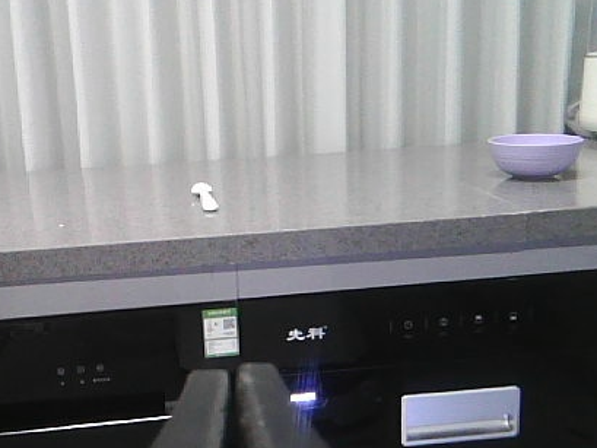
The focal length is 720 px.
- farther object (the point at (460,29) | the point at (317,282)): point at (460,29)
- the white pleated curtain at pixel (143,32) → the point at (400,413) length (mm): 886
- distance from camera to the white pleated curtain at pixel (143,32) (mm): 1408
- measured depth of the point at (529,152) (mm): 1093
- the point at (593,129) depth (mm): 1505
